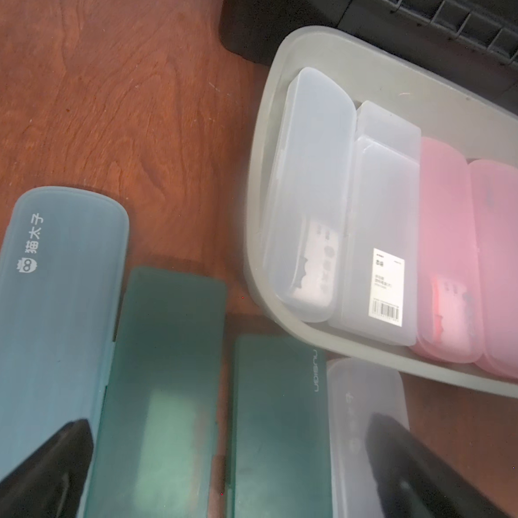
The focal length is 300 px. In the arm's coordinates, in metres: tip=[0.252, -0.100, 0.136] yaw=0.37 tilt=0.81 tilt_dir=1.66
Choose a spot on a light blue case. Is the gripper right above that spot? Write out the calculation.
Light blue case: at (45, 347)
Going straight down, the gripper lands at: (187, 393)
Offset right in the picture ~ -0.087 m
Offset up in the picture ~ 0.027 m
Picture right, in the arm's axes = (cos(yaw), sin(yaw)) = (cos(0.37), sin(0.37)) = (0.932, 0.362)
Picture up, in the arm's axes = (-sin(yaw), cos(yaw)) = (-0.362, 0.932)
Move = offset right * picture right + offset up * picture up = -0.087 * (0.932, 0.362) + 0.027 * (-0.362, 0.932) = (-0.091, -0.006) m
Goal = tip + move = (0.252, -0.100) + (-0.091, -0.006) = (0.161, -0.106) m
Length of the move = sqrt((-0.091)**2 + (-0.006)**2) = 0.091 m
Lined up (within 0.02 m)? 0.091 >= 0.02, so no
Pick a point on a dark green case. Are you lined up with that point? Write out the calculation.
Dark green case: at (278, 481)
Going straight down, the gripper lands at: (187, 393)
Offset right in the picture ~ 0.061 m
Offset up in the picture ~ -0.051 m
Picture right, in the arm's axes = (cos(yaw), sin(yaw)) = (cos(0.37), sin(0.37)) = (0.932, 0.362)
Picture up, in the arm's axes = (-sin(yaw), cos(yaw)) = (-0.362, 0.932)
Move = offset right * picture right + offset up * picture up = 0.061 * (0.932, 0.362) + (-0.051) * (-0.362, 0.932) = (0.075, -0.025) m
Goal = tip + move = (0.252, -0.100) + (0.075, -0.025) = (0.327, -0.125) m
Length of the move = sqrt(0.075**2 + (-0.025)**2) = 0.079 m
Lined up (within 0.02 m)? 0.079 >= 0.02, so no
